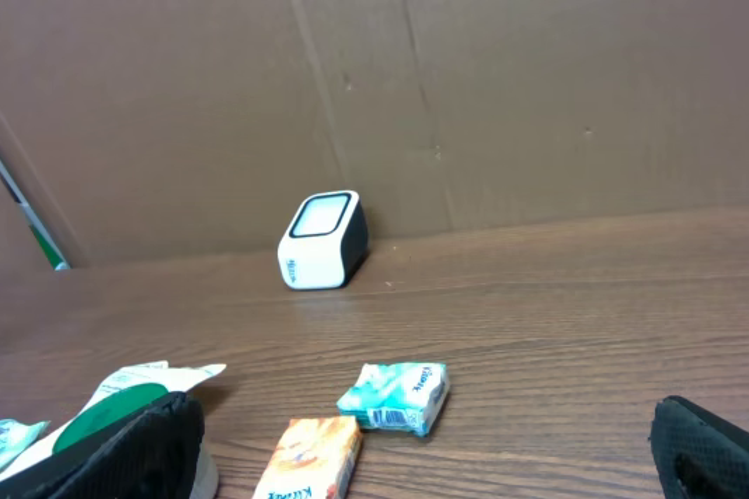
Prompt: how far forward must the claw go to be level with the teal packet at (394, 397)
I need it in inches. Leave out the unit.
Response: 7.1

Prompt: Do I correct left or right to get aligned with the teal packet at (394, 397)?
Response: left

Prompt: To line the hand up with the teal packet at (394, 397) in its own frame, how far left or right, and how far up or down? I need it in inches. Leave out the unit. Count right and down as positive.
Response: (-1.2, 6.3)

